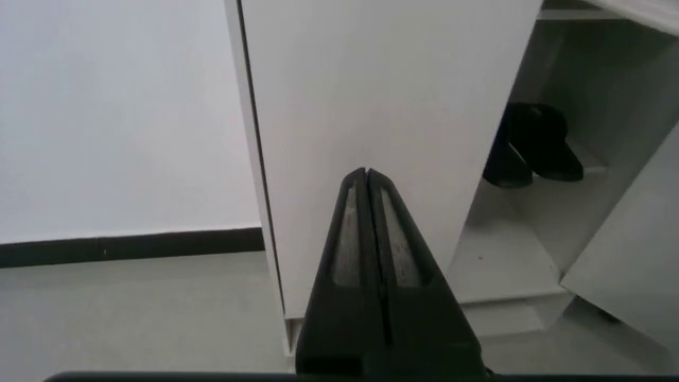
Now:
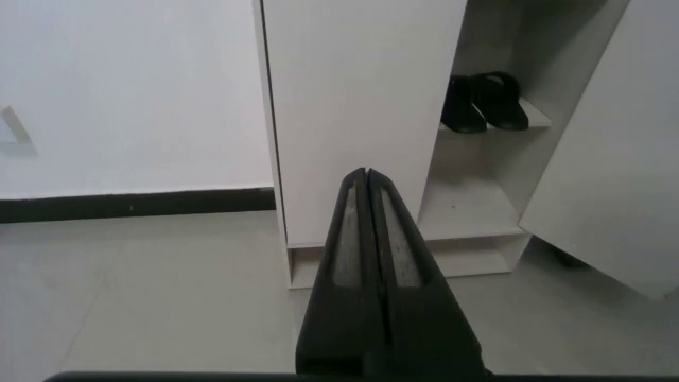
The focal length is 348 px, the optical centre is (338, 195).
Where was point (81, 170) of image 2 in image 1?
[42, 212]
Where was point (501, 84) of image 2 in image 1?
[540, 117]
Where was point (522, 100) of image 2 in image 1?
[569, 139]
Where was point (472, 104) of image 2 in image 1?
[510, 145]
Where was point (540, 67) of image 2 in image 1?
[593, 98]
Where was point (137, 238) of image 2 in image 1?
[110, 289]
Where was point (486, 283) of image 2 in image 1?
[518, 346]
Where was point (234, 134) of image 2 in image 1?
[222, 170]
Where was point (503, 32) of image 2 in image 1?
[542, 52]
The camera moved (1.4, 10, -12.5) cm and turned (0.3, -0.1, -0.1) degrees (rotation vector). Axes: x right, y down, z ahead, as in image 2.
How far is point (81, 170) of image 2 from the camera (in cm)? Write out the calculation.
Same point in image 1: (42, 212)
Lens distortion: small
With the camera's turn undone = (42, 212) rotated by (-0.3, 0.1, 0.1) degrees = (43, 213)
Shift in y = 213 − 170 = 43 px
Pixels from centre = 213 − 195 = 18 px
Depth = (focal length × move down − pixels from centre × move ahead) / shift = (348 × 10 − 18 × (-12.5)) / 43 = (3480 − (-225)) / 43 = 3705 / 43 = 86.2 cm
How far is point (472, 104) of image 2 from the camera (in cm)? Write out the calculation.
Same point in image 1: (510, 145)
Lens distortion: small
With the camera's turn undone = (510, 145) rotated by (-0.3, 0.1, 0.1) degrees = (511, 147)
Shift in y = 147 − 104 = 43 px
Pixels from centre = 147 − 195 = -48 px
Depth = (focal length × move down − pixels from centre × move ahead) / shift = (348 × 10 − (-48) × (-12.5)) / 43 = (3480 − 600) / 43 = 2880 / 43 = 67.0 cm
